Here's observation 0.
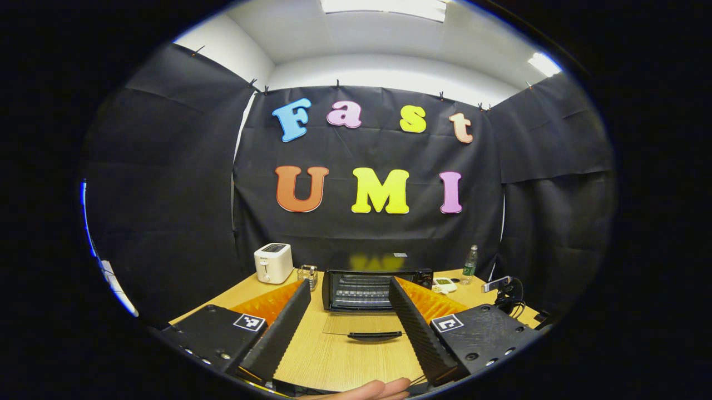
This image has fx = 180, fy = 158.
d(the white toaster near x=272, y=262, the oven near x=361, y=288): 34.7 centimetres
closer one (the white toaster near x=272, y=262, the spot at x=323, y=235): the white toaster near x=272, y=262
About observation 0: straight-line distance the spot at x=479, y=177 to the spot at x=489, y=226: 36.7 centimetres
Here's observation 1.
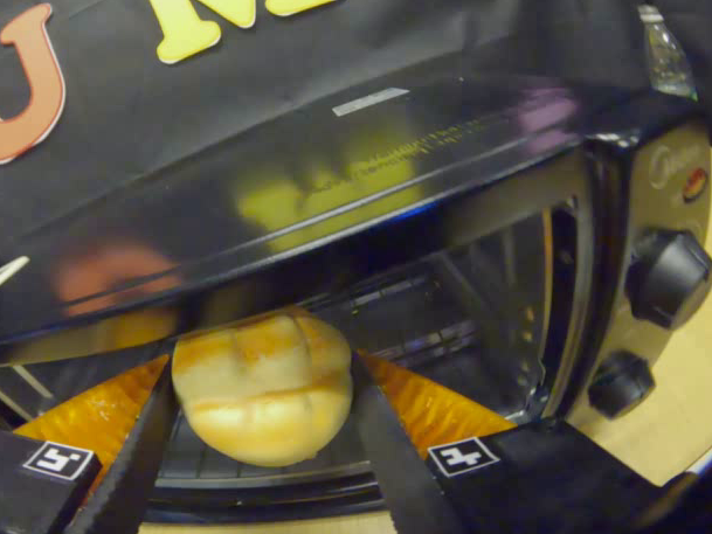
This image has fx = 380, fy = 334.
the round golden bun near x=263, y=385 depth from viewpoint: 11.4 centimetres
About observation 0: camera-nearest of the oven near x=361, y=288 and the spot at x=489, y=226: the oven near x=361, y=288
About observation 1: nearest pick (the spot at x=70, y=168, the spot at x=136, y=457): the spot at x=136, y=457
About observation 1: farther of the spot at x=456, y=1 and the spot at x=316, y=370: the spot at x=456, y=1
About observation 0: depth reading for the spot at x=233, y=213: 85.0 centimetres
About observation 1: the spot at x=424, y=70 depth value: 54.7 centimetres
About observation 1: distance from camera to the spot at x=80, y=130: 44.6 centimetres
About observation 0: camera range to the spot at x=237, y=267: 83.3 centimetres
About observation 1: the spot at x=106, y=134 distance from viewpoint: 46.3 centimetres
